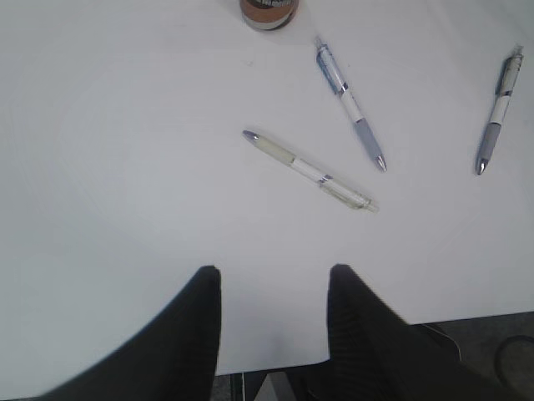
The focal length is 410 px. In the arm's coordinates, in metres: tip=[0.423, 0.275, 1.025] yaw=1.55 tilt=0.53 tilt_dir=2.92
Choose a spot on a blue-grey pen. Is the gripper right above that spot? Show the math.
Blue-grey pen: pixel (325, 58)
Spot straight below the gripper: (237, 263)
Gap right in the image ≈ 0.081 m
Gap up in the image ≈ 0.197 m
Image right, in the arm's axes = (cos(yaw), sin(yaw)) = (cos(1.55), sin(1.55)) = (0.021, 1.000)
Image up, in the arm's axes = (-sin(yaw), cos(yaw)) = (-1.000, 0.021)
Move = gap right * image right + gap up * image up = 0.081 * (0.021, 1.000) + 0.197 * (-1.000, 0.021) = (-0.195, 0.085) m
New position = tip + move = (0.423, 0.275) + (-0.195, 0.085) = (0.228, 0.360) m
Distance to move = sqrt((-0.195)^2 + 0.085^2) = 0.213 m
Lined up (within 0.02 m)? 0.213 >= 0.02, so no
